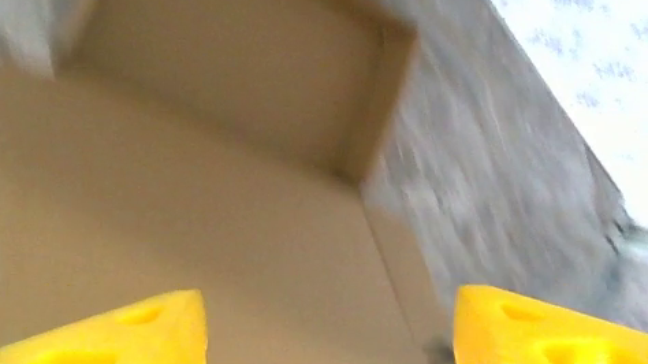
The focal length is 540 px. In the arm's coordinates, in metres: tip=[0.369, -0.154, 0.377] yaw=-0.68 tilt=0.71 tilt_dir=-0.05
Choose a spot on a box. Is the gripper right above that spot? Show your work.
Box: pixel (197, 145)
Going straight down, the gripper lands at: (46, 139)
Gap right in the image ≈ 0.098 m
Gap up in the image ≈ -0.007 m
Image right, in the arm's axes = (cos(yaw), sin(yaw)) = (cos(-0.68), sin(-0.68)) = (0.778, -0.629)
Image up, in the arm's axes = (-sin(yaw), cos(yaw)) = (0.629, 0.778)
Move = gap right * image right + gap up * image up = 0.098 * (0.778, -0.629) + (-0.007) * (0.629, 0.778) = (0.072, -0.067) m
New position = tip + move = (0.369, -0.154) + (0.072, -0.067) = (0.441, -0.221) m
Distance to move = sqrt(0.072^2 + (-0.067)^2) = 0.098 m
Lined up (within 0.02 m)? 0.098 >= 0.02, so no
